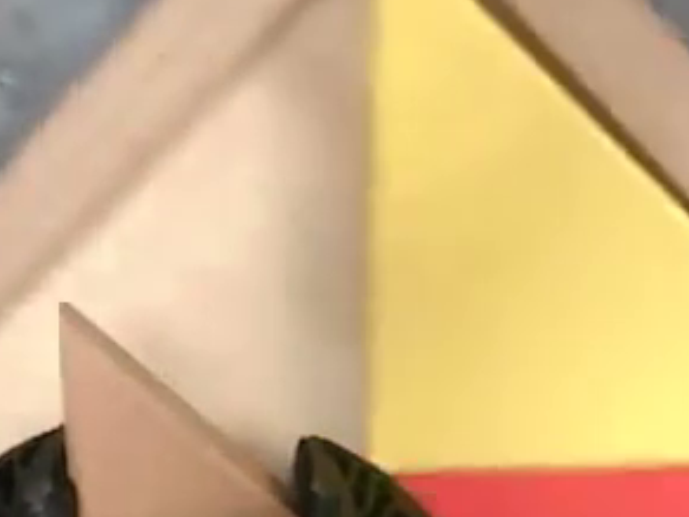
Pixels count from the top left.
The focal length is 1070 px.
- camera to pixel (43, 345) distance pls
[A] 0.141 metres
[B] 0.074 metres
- A
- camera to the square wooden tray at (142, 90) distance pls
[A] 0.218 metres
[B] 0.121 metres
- B
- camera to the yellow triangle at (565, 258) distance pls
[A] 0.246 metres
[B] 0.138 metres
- B
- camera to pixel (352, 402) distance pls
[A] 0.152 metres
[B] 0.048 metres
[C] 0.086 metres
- A
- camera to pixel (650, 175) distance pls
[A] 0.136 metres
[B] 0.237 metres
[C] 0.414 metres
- A
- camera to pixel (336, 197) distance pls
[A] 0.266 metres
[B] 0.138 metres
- B
